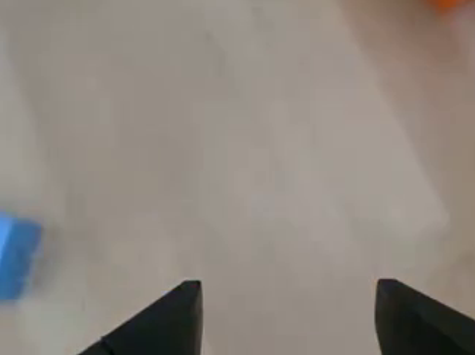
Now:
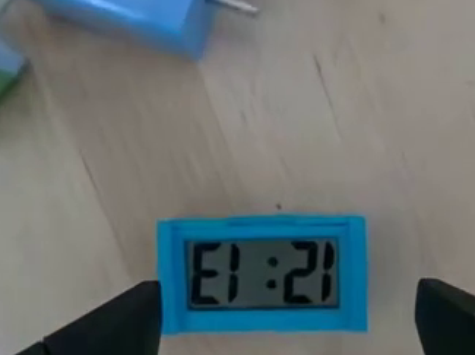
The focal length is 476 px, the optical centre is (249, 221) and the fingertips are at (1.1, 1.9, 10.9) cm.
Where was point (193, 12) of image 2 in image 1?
[0, 281]
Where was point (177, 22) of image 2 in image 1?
out of view
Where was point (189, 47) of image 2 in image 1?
[2, 296]
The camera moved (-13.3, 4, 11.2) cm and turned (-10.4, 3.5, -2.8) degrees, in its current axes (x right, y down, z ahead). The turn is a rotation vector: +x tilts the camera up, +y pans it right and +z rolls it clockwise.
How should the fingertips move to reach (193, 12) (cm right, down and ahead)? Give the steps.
In image 1: (0, 281)
Lens distortion: small
Corrected for the turn = (0, 281) rotated by (10.4, -3.5, 2.8) degrees = (-38, 182)
Shift in x = -38 − 193 = -231 px
Pixels from centre = -38 − 249 = -287 px
Depth = (focal length × move right − pixels from centre × move ahead) ÷ shift = (476 × (-13.3) − (-287) × 11.2) ÷ (-231) = (-6330.8 − (-3214.4)) ÷ (-231) = -3116.4 ÷ (-231) = 13.5 cm
Right of the camera = (x − centre x) × depth ÷ focal length = (193 − 249) × 13.5 ÷ 476 = -1.6 cm
Down from the camera = (y − centre y) × depth ÷ focal length = (12 − 221) × 13.5 ÷ 476 = -5.9 cm
From the fingertips = (right, down, depth) − fingertips = (-1.6, -5.9, 13.5) − (1.1, 1.9, 10.9) = (-2.7, -7.8, 2.6) cm
If I closed now, would that point be between the fingertips? no
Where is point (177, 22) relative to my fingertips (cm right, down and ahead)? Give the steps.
In image 1: out of view, so can't triangulate
Depth by eye ≈ 12.7 cm
Right of the camera = (x − centre x) × depth ÷ focal length = (177 − 249) × 12.7 ÷ 476 = -1.9 cm
Down from the camera = (y − centre y) × depth ÷ focal length = (22 − 221) × 12.7 ÷ 476 = -5.3 cm
From the fingertips = (right, down, depth) − fingertips = (-1.9, -5.3, 12.7) − (1.1, 1.9, 10.9) = (-3.0, -7.2, 1.8) cm
If I closed now, would that point be between the fingertips? no
